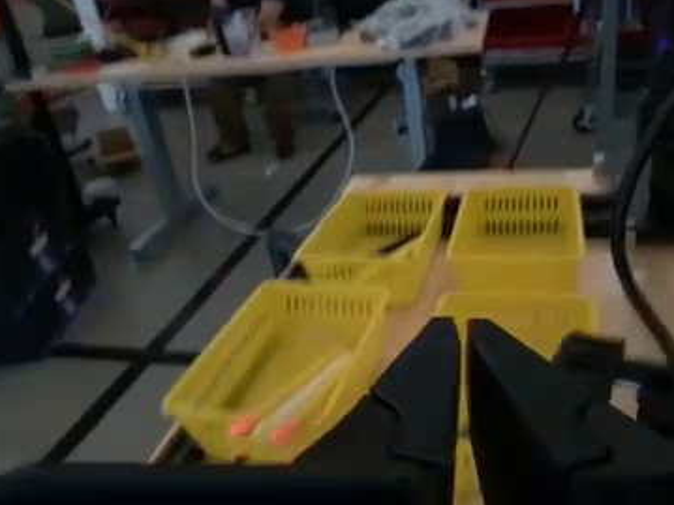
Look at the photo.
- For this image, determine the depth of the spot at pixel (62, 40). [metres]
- 2.57 m
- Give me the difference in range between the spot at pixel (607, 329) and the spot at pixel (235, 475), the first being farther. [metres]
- 0.43 m
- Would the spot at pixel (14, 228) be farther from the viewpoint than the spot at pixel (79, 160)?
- no
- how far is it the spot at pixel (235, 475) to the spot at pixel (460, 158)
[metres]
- 2.76 m
